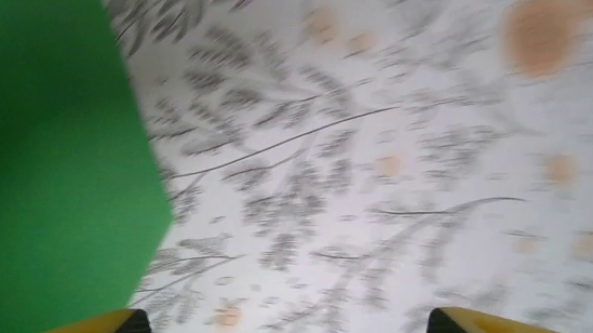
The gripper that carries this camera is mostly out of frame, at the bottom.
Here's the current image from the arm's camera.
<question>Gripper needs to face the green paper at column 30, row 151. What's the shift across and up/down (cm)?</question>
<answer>9.7 centimeters left, then 1.0 centimeters up</answer>
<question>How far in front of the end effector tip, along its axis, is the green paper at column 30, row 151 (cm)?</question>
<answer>7.6 centimeters</answer>
